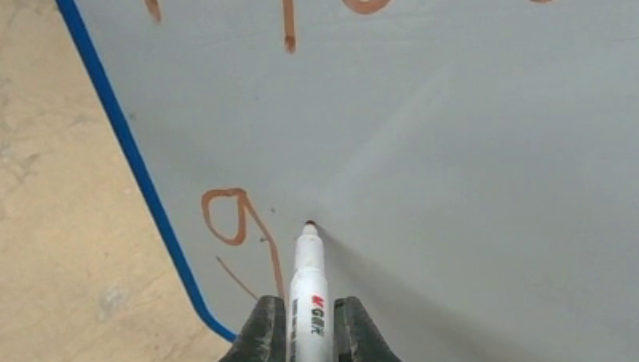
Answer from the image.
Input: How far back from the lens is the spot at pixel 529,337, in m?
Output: Close to 0.200 m.
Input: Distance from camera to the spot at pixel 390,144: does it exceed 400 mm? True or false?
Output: False.
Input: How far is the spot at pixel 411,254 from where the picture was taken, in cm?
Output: 20.1 cm or so.
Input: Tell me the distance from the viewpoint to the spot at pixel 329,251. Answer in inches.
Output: Looks like 8.4 in.
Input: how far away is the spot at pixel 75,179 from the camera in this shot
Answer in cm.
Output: Roughly 38.3 cm.
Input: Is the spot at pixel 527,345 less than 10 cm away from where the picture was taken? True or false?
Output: False.
